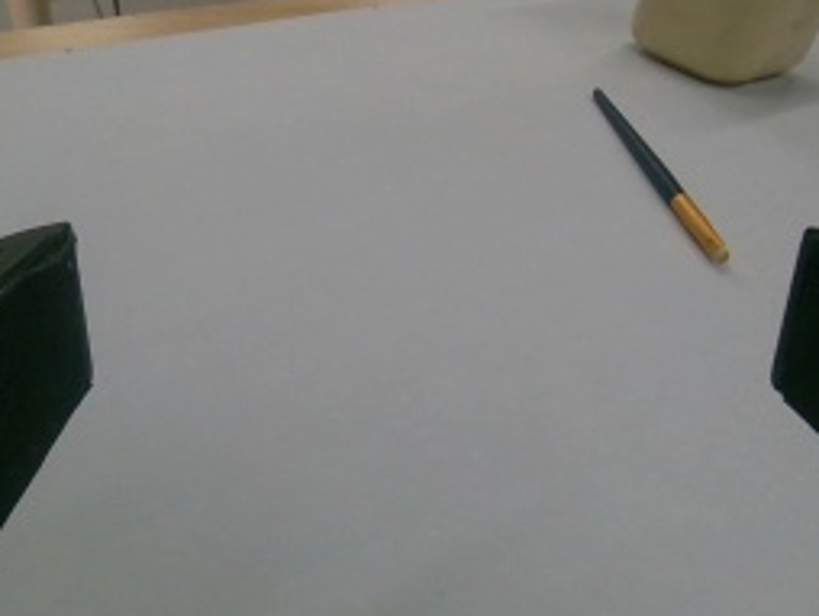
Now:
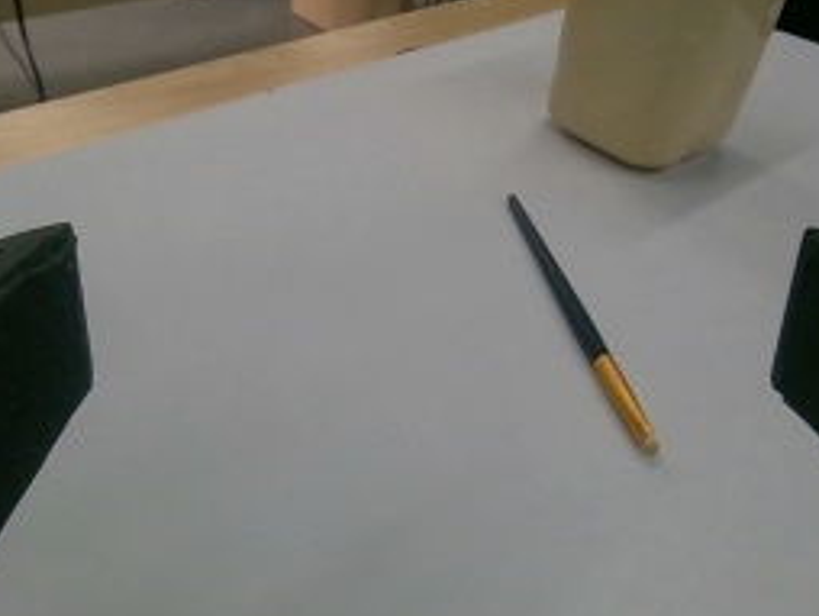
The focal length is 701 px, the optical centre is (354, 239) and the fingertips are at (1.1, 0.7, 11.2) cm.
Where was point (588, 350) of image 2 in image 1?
[666, 193]
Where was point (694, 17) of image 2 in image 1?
out of view
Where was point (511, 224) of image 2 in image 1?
[594, 108]
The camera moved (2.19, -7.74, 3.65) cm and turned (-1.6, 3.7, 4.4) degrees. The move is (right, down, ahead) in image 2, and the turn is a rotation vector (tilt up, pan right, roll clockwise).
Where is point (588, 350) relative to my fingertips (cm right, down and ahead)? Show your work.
In image 1: (666, 193)
Lens distortion: small
Corrected for the turn = (666, 193) rotated by (1.6, -3.7, -4.4) degrees = (609, 153)
Parallax in y = 153 - 350 = -197 px
Pixels from centre = 153 - 239 = -86 px
Depth = (focal length * move down - pixels from centre * move ahead) / parallax = (701 * (-7.74) - (-86) * 3.65) / (-197) = (-5425.74 - (-313.9)) / (-197) = -5111.84 / (-197) = 25.9 cm
Right of the camera = (x - centre x) * depth / focal length = (588 - 354) * 25.9 / 701 = 8.6 cm
Down from the camera = (y - centre y) * depth / focal length = (350 - 239) * 25.9 / 701 = 4.1 cm
Offset = (right, down, depth) - fingertips = (8.6, 4.1, 25.9) - (1.1, 0.7, 11.2) = (7.5, 3.4, 14.7) cm
Is that point where the fingertips would close? no
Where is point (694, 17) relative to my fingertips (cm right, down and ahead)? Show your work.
In image 1: out of view, so can't triangulate
Depth ≈ 31.2 cm
Right of the camera ≈ 15.3 cm
Down from the camera ≈ -10.0 cm
Offset = (right, down, depth) - fingertips = (15.3, -10.0, 31.2) - (1.1, 0.7, 11.2) = (14.2, -10.7, 20.0) cm
Is that point where the fingertips would close? no
